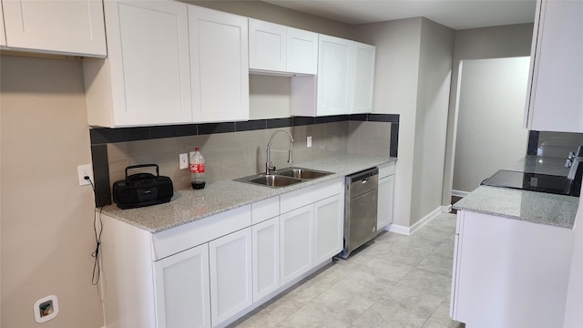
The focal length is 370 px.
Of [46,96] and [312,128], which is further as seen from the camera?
[312,128]

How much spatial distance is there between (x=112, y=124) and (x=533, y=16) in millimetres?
4191

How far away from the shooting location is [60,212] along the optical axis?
218cm

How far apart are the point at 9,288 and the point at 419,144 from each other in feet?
12.7

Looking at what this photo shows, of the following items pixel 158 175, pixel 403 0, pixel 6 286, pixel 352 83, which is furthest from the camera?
pixel 352 83

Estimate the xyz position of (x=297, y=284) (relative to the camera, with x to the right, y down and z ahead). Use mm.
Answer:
(50, 1026, 3182)

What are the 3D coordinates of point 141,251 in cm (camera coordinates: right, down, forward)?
(-82, 47, 204)

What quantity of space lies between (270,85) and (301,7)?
809 mm

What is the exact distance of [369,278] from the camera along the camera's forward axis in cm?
330

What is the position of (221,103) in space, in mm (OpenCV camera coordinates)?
(-480, -417, 2576)

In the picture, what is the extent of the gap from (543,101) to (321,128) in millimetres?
2435

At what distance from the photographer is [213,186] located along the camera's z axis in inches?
114

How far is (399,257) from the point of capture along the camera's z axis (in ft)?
12.3

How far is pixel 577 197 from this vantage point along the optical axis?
100 inches

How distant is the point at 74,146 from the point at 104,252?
26.7 inches

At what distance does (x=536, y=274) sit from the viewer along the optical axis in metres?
2.19

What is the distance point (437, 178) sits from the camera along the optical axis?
4934 mm

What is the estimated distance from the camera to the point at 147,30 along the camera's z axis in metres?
2.11

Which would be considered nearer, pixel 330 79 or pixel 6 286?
pixel 6 286

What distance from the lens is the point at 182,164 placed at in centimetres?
276

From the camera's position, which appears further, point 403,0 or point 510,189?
point 403,0

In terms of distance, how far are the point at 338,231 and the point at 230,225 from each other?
1.41 metres

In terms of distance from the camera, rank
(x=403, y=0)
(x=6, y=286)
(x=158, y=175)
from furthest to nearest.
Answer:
(x=403, y=0) → (x=158, y=175) → (x=6, y=286)
